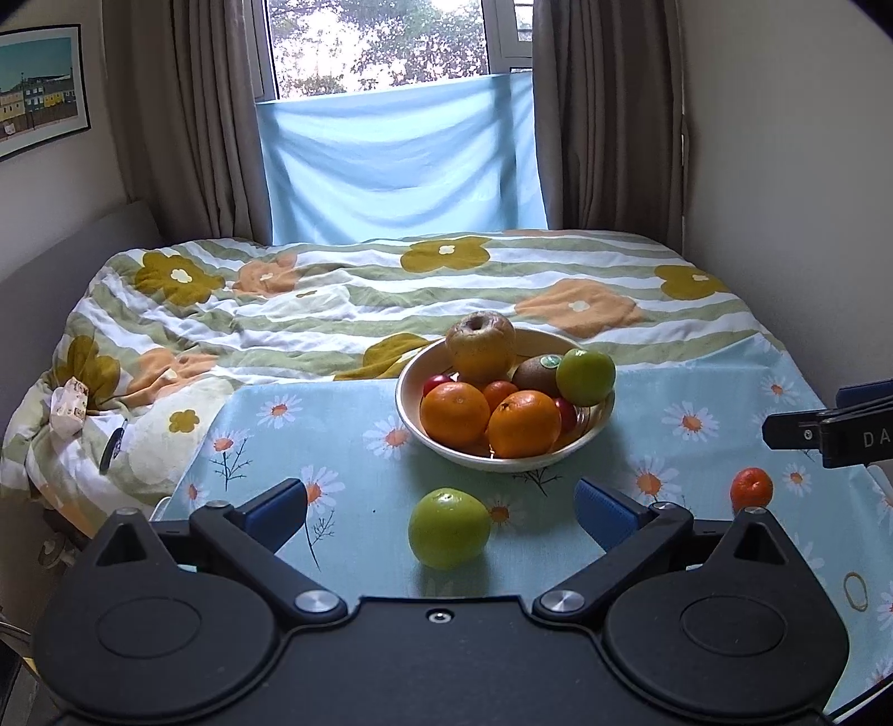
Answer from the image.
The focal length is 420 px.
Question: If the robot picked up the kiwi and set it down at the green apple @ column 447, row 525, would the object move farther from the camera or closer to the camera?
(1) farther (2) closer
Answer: (2)

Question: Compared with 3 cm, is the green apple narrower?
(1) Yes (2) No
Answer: (2)

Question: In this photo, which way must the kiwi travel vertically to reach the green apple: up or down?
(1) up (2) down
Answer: (2)

